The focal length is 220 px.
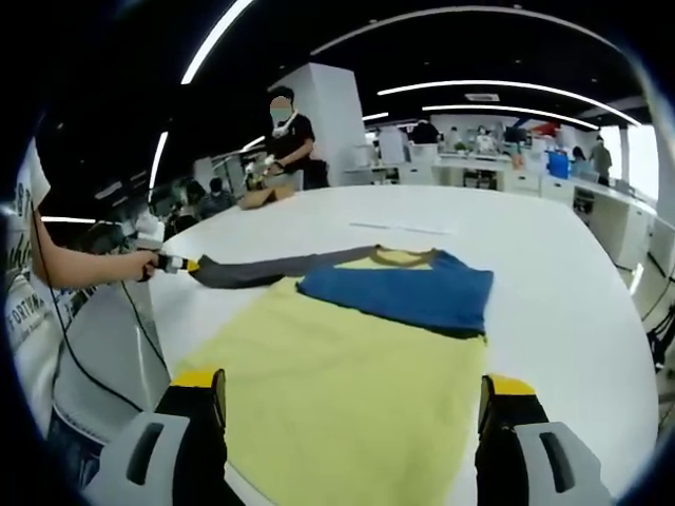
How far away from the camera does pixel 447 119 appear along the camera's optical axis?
4457 millimetres

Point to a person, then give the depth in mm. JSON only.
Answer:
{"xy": [290, 138], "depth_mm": 1434}

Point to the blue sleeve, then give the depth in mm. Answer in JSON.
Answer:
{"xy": [407, 290], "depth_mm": 307}

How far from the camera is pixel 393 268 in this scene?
1.212 ft

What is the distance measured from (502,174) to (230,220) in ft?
7.65

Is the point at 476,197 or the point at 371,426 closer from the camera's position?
the point at 371,426

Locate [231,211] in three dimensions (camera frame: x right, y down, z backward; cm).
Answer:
(-87.4, -44.5, -147.5)

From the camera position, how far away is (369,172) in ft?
9.83

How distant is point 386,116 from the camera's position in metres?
4.90

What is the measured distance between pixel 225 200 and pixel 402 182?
2149mm

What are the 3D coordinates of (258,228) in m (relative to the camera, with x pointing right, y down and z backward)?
(-0.350, -0.166, -0.817)

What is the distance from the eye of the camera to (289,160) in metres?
1.48

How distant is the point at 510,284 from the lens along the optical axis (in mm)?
284

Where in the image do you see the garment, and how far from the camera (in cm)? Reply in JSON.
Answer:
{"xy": [348, 369], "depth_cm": 20.8}

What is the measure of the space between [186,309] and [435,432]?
481 mm

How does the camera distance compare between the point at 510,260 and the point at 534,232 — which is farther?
the point at 534,232

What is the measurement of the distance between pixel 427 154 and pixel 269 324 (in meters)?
2.48

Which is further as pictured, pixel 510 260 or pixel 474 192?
pixel 474 192

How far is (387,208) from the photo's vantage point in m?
0.72

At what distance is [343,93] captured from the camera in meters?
2.82
